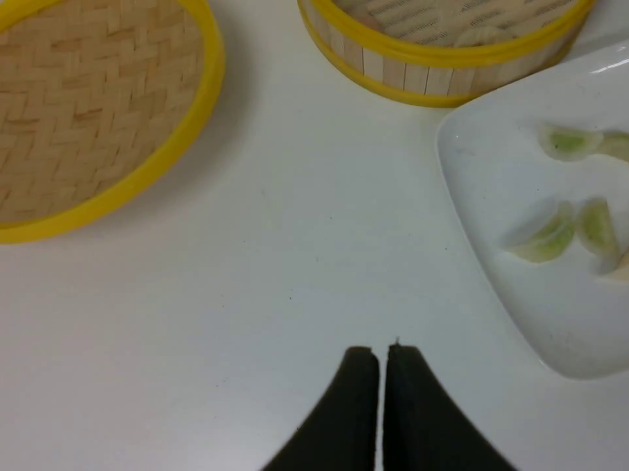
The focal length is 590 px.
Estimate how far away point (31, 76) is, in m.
0.49
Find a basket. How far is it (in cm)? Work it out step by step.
Position in the image: (420, 74)
Edge pixels: (323, 53), (565, 53)
Size in pixels = 565 − 323 = 242 px
True size ≈ 20.1 cm
Distance from the camera = focal length × true size / size in pixels = 590 × 20.1 / 242 = 49.0 cm
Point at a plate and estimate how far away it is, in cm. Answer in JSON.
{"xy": [600, 326], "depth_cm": 44.1}
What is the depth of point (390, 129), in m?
0.49
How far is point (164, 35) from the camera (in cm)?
47.7
